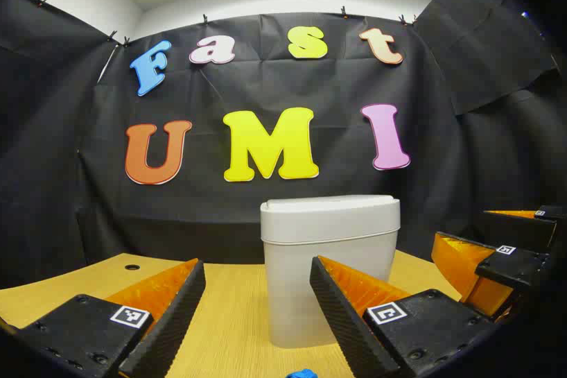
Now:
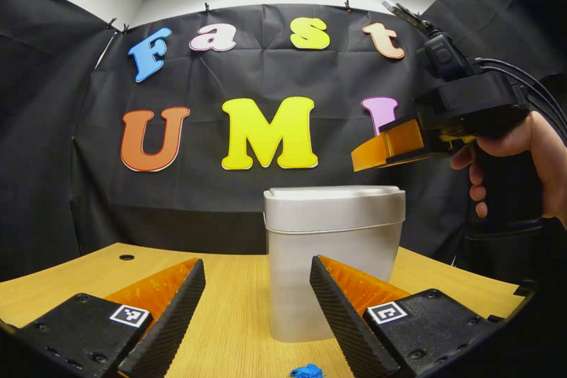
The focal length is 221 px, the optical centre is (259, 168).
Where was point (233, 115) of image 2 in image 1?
[234, 127]
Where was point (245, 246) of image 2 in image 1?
[246, 256]
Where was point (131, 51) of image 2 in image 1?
[132, 65]
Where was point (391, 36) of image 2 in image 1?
[389, 41]
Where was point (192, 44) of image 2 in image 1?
[192, 57]
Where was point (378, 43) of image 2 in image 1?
[375, 49]
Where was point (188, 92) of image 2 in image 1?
[190, 105]
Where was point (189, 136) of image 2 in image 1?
[191, 149]
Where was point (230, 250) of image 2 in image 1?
[232, 260]
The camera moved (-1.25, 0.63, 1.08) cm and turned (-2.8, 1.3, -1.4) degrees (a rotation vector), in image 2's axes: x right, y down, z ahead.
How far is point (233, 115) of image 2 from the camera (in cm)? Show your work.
Same point in image 1: (234, 127)
Lens distortion: too large to triangulate
Depth ≈ 86.3 cm
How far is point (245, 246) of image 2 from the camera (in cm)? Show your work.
Same point in image 1: (246, 256)
Lens distortion: too large to triangulate
Depth ≈ 79.0 cm
